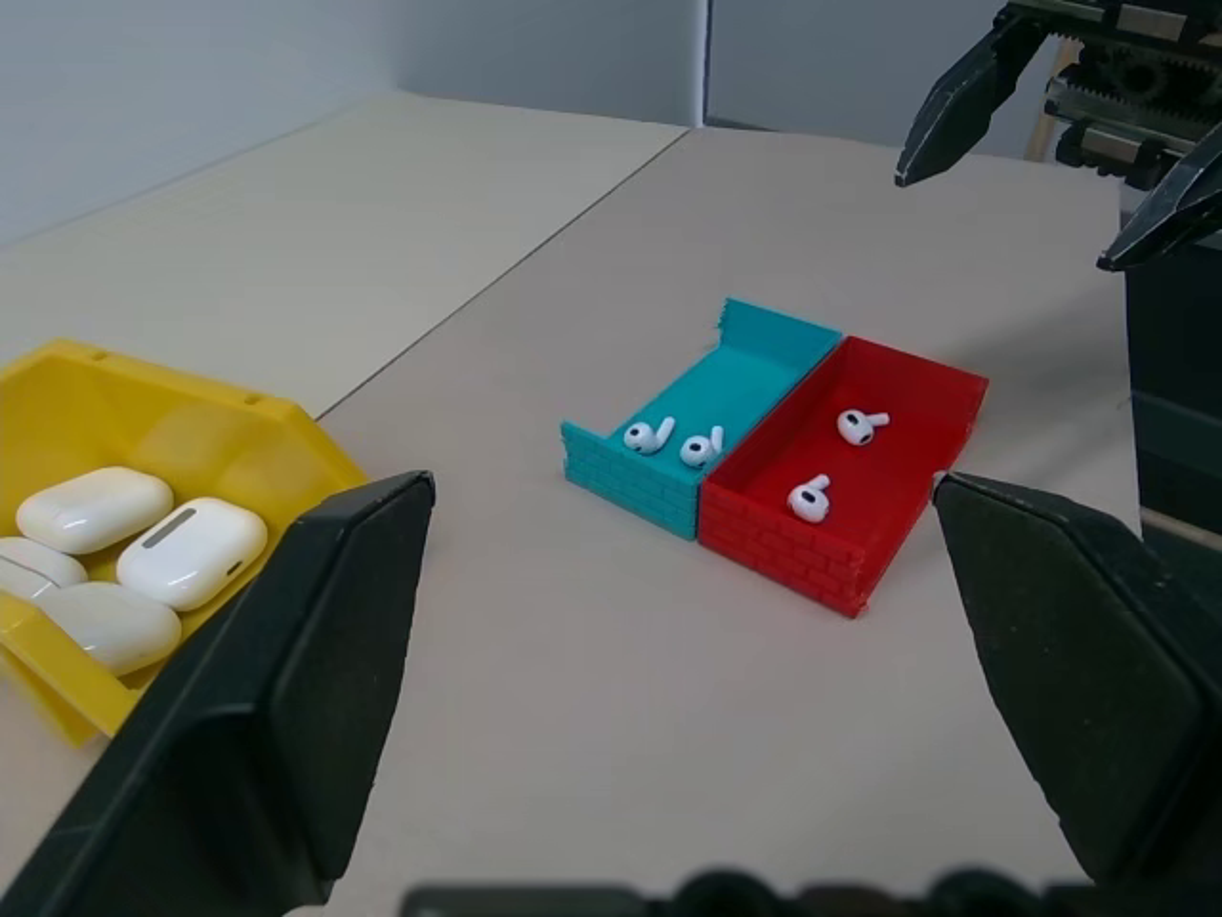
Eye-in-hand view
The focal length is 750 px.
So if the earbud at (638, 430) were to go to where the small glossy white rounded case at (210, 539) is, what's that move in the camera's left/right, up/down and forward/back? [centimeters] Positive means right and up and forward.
[-16.8, -4.5, -7.8]
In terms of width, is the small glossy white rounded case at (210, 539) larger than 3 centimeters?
Yep
